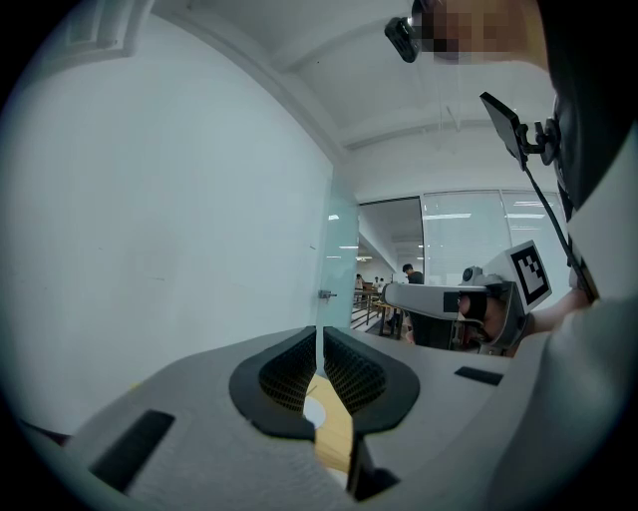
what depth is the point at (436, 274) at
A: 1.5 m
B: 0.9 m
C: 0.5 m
A
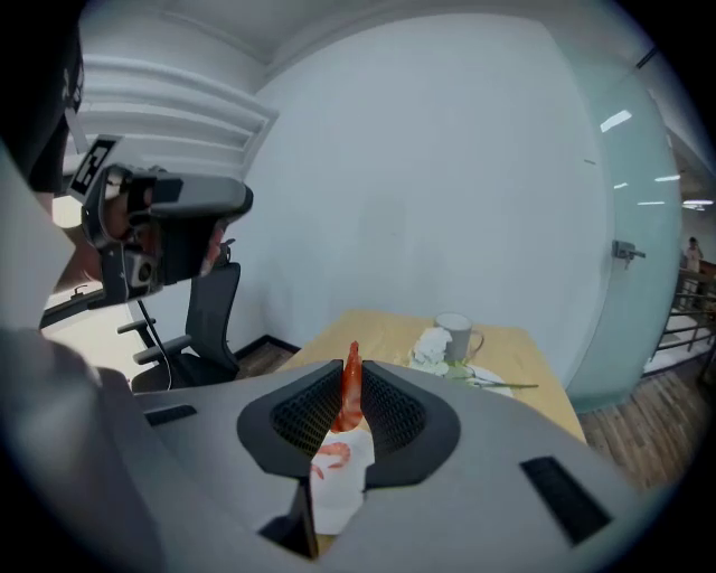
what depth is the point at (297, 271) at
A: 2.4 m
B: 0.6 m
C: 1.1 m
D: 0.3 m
C
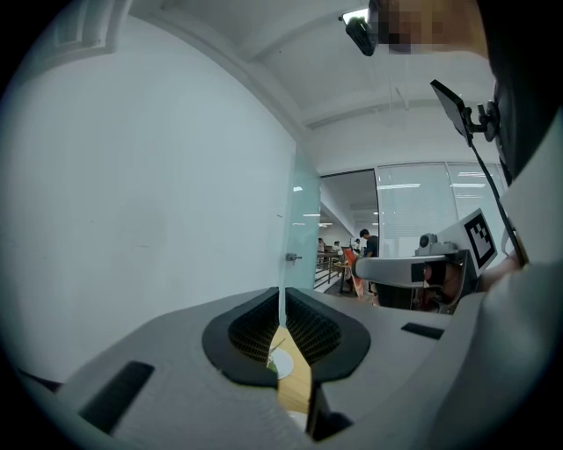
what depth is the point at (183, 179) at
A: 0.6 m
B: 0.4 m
A
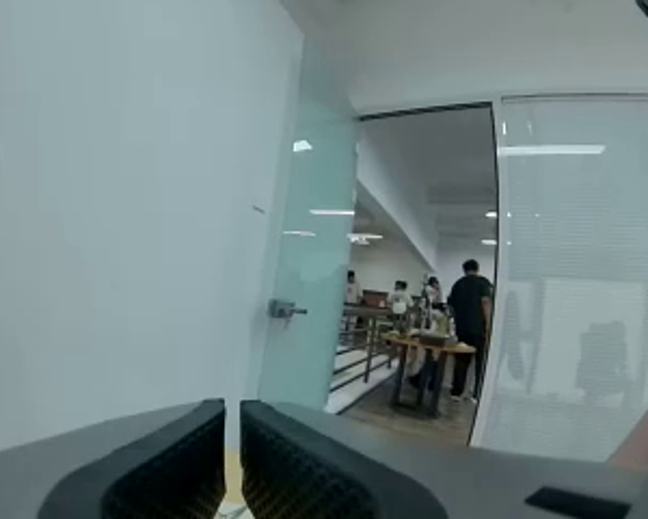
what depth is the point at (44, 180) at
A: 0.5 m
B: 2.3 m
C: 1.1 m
A
